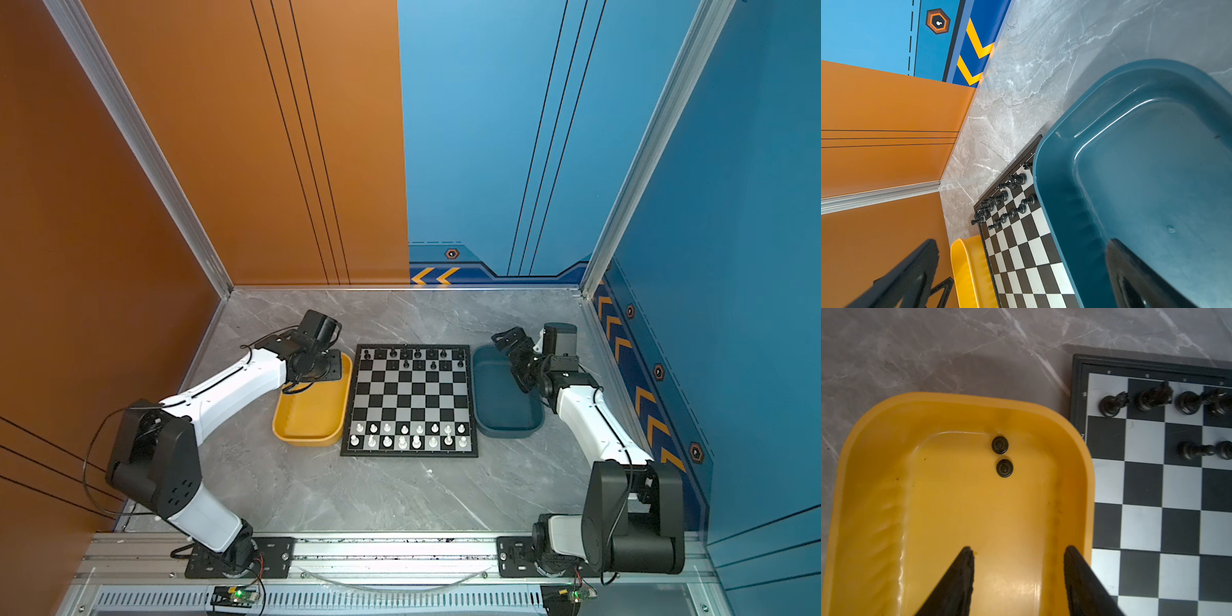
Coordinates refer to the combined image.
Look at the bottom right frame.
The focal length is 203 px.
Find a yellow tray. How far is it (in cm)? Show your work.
Location: (862, 484)
Opposite edges: (833, 507), (1092, 520)
Apparent size = √((1092 - 833)² + (520 - 507)²) = 259 px
Real size ≈ 16.3 cm
Distance from the camera = focal length × real size / apparent size = 203 × 16.3 / 259 = 12.8 cm
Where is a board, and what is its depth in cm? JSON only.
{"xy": [1143, 525], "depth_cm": 17.8}
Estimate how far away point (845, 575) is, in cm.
13.2
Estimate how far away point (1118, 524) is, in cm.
17.7
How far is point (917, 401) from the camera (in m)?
0.131
